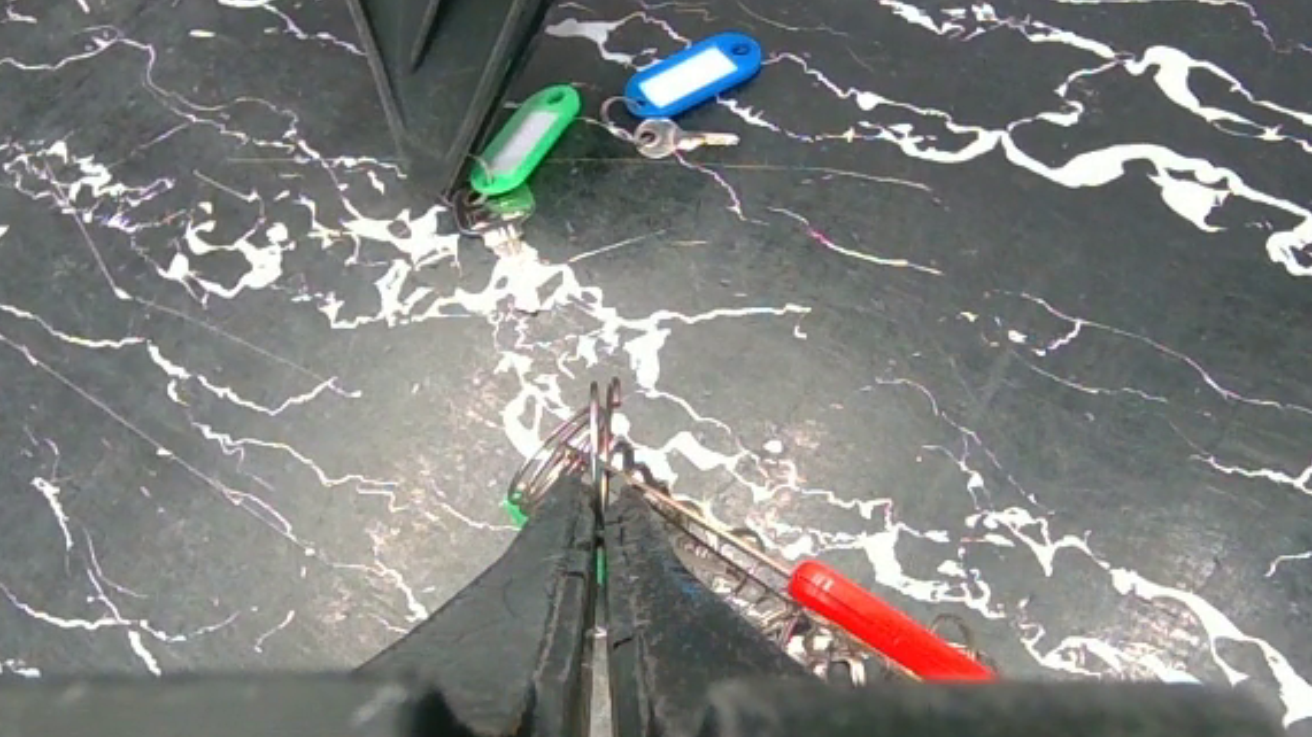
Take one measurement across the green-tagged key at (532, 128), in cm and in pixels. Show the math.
Real size ≈ 4.6 cm
Opposite edges: (482, 194), (567, 85)
Size in pixels = sqrt((567 - 482)^2 + (194 - 85)^2) = 138 px
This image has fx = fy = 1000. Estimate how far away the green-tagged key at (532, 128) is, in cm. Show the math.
Depth = focal length * real size / size in pixels = 1000 * 4.6 / 138 = 33.3 cm
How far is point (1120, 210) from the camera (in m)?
0.282
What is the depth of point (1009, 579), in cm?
23.9
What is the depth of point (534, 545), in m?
0.112
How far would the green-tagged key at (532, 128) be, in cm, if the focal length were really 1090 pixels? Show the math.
Depth = focal length * real size / size in pixels = 1090 * 4.6 / 138 = 36.3 cm
